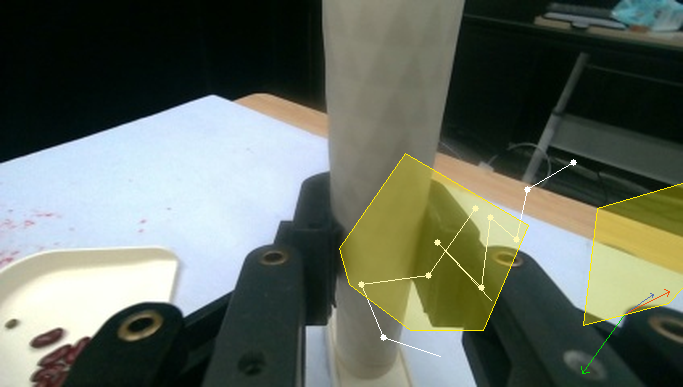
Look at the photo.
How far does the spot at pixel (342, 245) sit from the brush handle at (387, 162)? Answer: Around 2.7 centimeters, point to point.
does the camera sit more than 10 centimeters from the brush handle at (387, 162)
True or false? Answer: false
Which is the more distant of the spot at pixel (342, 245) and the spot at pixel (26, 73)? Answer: The spot at pixel (26, 73) is deeper.
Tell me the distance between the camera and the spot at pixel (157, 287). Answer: I'd say 24.4 centimeters.
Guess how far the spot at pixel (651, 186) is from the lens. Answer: Around 150.8 centimeters.
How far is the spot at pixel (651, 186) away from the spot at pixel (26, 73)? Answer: My estimate is 220.7 centimeters.
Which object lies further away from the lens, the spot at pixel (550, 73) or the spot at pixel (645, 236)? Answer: The spot at pixel (550, 73) is farther.
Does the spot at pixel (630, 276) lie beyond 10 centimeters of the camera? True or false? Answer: true
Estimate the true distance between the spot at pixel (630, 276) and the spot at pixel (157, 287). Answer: Best guess: 36.5 centimeters.
